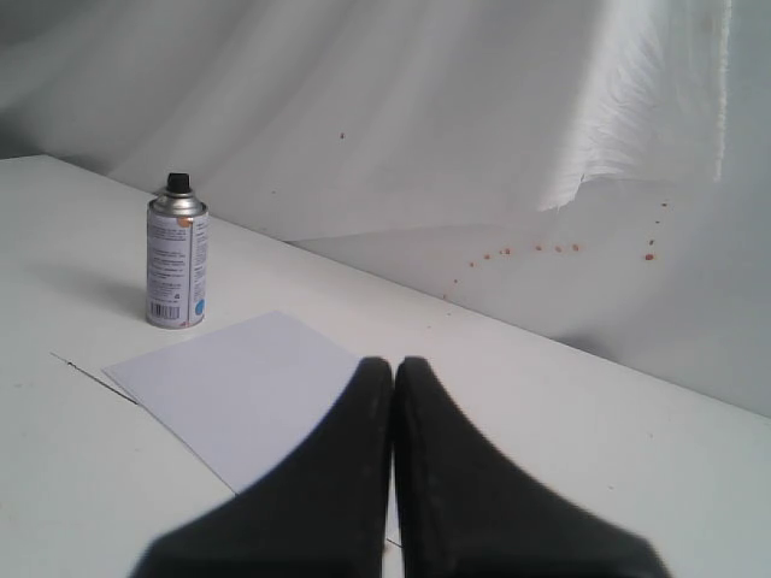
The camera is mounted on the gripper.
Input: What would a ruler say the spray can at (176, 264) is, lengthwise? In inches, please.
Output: 6.5 inches
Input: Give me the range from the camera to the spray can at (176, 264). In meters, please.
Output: 0.599 meters
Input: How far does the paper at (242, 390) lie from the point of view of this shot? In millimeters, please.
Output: 552 millimeters
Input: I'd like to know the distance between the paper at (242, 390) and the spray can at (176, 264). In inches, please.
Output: 5.8 inches
